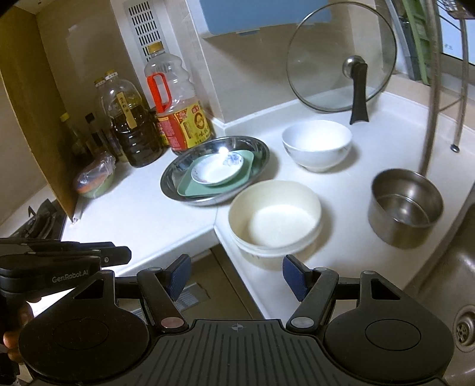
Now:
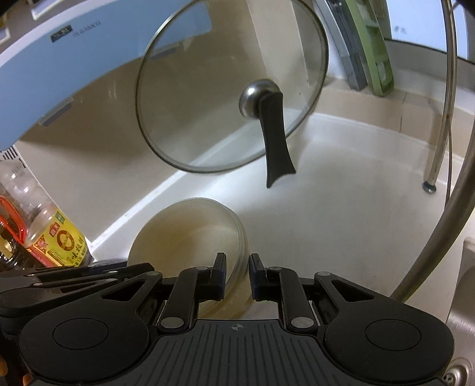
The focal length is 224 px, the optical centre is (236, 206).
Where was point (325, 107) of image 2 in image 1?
[391, 89]
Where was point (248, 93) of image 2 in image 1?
[348, 61]
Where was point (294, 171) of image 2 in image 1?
[367, 121]
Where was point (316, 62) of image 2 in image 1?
[389, 58]
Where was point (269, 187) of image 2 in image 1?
[350, 124]
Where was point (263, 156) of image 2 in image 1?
[347, 111]
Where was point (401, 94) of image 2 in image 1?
[441, 88]
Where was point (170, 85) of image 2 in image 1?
[301, 46]
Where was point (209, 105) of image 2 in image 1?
[320, 67]
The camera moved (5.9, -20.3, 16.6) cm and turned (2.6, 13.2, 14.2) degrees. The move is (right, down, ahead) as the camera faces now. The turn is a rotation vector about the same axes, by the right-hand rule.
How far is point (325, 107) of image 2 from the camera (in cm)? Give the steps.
Match in image 1: (391, 89)
Lens distortion: too large to triangulate
Estimated depth ~ 39.1 cm
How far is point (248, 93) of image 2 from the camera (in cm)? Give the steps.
Match in image 1: (348, 61)
Lens distortion: too large to triangulate
Estimated depth ~ 26.9 cm
